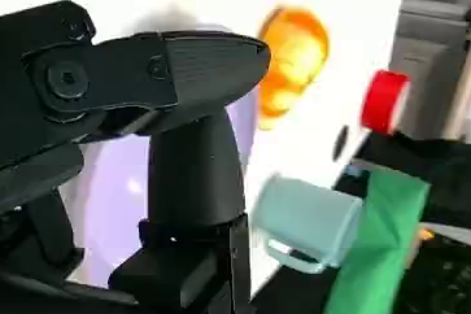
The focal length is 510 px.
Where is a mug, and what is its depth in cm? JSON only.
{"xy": [309, 219], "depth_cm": 52.7}
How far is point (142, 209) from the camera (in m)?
0.355
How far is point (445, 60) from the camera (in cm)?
192.6
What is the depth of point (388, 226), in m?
1.133
